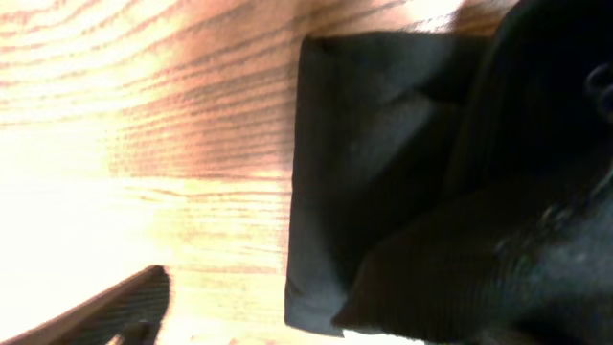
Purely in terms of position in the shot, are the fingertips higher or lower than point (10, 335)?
higher
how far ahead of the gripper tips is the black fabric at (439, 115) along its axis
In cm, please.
5.0
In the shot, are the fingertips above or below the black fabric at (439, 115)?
below
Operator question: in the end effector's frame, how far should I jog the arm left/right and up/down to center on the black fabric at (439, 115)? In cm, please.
right: 5.3, up: 3.9
